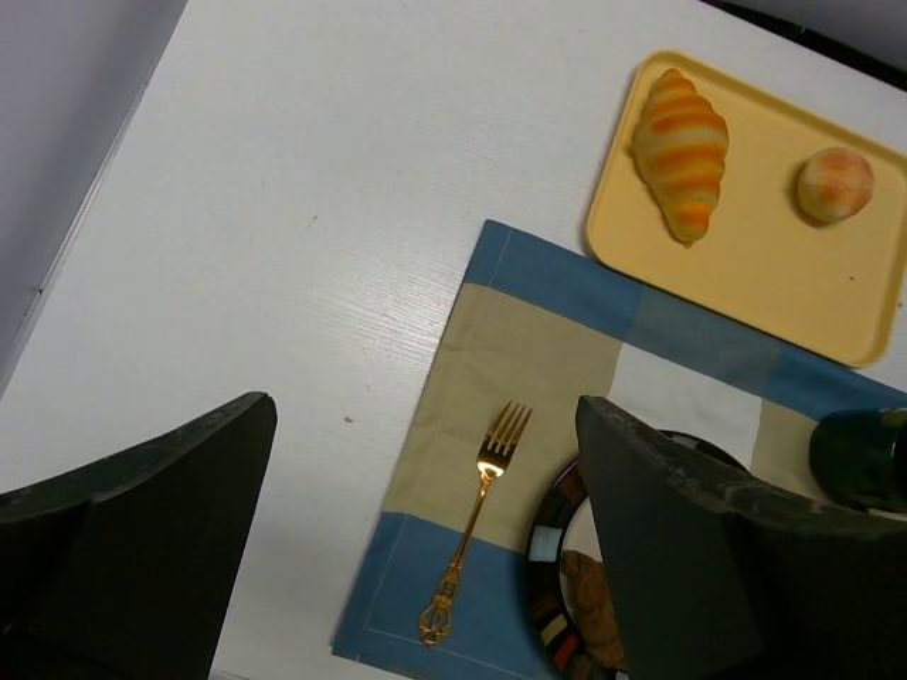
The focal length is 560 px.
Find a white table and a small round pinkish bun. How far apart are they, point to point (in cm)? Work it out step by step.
White table: at (282, 213), depth ~ 46.2 cm
Small round pinkish bun: at (836, 184), depth ~ 49.2 cm
Gap across the image ~ 48.7 cm
Depth gap = 49.2 - 46.2 = 3.0 cm
Total distance = sqrt(gap across the image**2 + depth gap**2) = sqrt(48.7**2 + 3.0**2) = 48.8 cm
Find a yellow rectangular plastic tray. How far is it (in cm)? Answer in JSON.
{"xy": [751, 284], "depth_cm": 50.8}
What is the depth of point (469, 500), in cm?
45.1
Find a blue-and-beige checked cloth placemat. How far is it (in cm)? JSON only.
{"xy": [539, 340], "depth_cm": 47.1}
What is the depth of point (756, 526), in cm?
6.4
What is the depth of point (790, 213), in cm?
52.3
